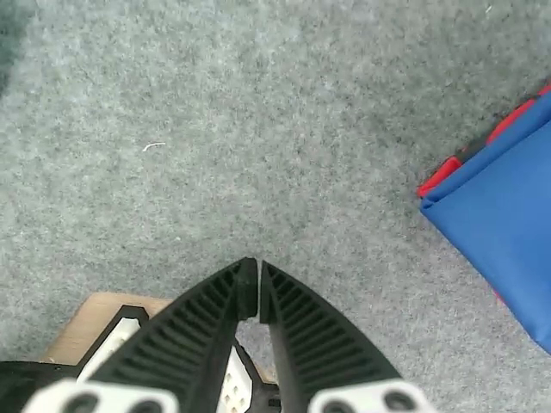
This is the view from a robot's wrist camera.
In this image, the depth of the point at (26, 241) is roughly 0.227 meters.
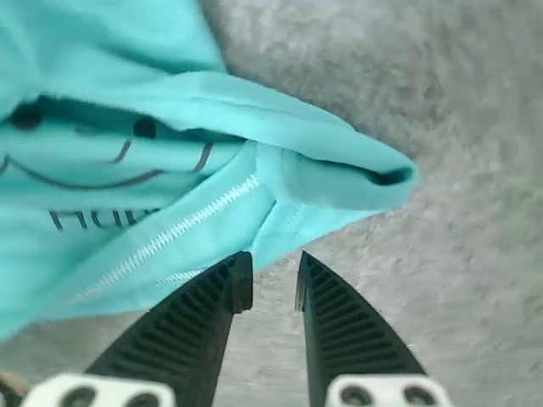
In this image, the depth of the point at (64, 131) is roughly 0.150 meters.
